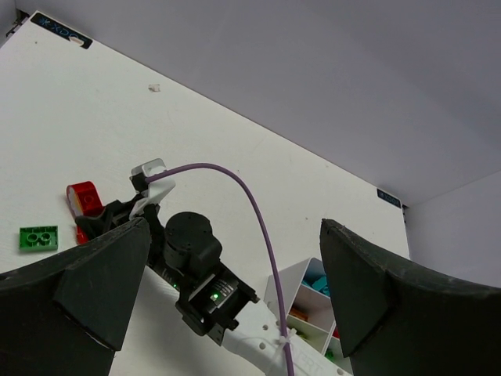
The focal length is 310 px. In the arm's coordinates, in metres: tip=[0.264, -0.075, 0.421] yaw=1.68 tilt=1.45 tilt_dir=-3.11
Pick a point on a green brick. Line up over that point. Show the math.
Green brick: pixel (34, 238)
Spot straight below the gripper: (97, 325)
Error right in the image ≈ -0.116 m
Error up in the image ≈ 0.107 m
Image right, in the arm's axes = (cos(yaw), sin(yaw)) = (cos(1.68), sin(1.68)) = (-0.109, 0.994)
Image up, in the arm's axes = (-sin(yaw), cos(yaw)) = (-0.994, -0.109)
Move = error right * image right + error up * image up = -0.116 * (-0.109, 0.994) + 0.107 * (-0.994, -0.109) = (-0.094, -0.127) m
Target = tip + move = (0.264, -0.075) + (-0.094, -0.127) = (0.170, -0.202) m
Length of the move = sqrt((-0.094)^2 + (-0.127)^2) = 0.158 m
Lined up before the move (within 0.02 m)? 0.158 >= 0.02, so no
